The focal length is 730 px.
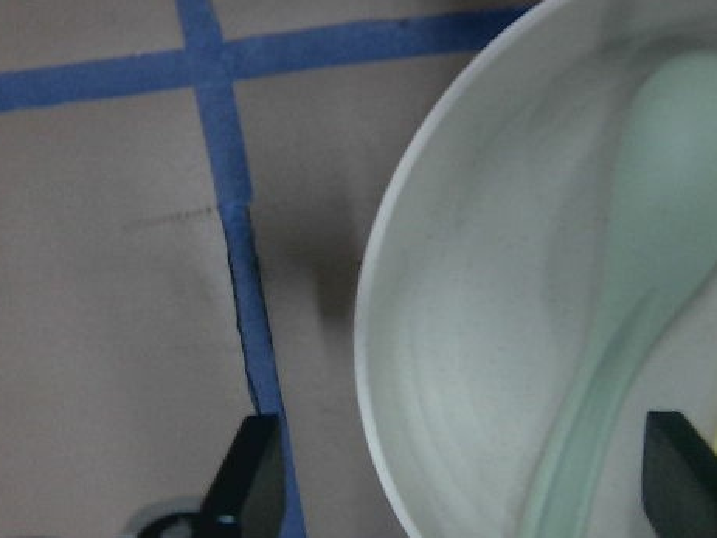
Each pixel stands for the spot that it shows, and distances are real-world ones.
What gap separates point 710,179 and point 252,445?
0.422 feet

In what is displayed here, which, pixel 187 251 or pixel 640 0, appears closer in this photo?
pixel 640 0

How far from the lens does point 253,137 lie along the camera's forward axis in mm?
196

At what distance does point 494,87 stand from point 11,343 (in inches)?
5.96

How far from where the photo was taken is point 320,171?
0.649 ft

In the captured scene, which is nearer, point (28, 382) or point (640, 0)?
point (640, 0)

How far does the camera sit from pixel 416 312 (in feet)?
0.636

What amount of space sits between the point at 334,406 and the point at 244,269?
49 millimetres

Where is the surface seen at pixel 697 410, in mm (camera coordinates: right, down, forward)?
(100, 42, 209)

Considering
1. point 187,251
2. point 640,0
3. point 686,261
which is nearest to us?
point 640,0

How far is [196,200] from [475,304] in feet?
0.270

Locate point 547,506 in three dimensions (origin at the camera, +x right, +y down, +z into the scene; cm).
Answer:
(5.3, 6.7, 20.2)

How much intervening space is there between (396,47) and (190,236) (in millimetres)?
76

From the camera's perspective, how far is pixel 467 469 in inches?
7.97

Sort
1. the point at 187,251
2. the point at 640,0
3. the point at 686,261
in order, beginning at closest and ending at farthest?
the point at 640,0, the point at 686,261, the point at 187,251

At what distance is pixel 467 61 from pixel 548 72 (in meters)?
0.022

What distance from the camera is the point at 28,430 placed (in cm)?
22.0

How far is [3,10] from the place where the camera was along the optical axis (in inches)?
7.48

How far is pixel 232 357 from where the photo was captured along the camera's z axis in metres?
0.212

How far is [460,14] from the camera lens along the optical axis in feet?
0.609

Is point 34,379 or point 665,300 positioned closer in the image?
point 665,300

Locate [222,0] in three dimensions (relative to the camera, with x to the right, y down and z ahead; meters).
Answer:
(-0.034, -0.069, 0.188)

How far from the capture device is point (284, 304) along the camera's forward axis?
8.20 inches
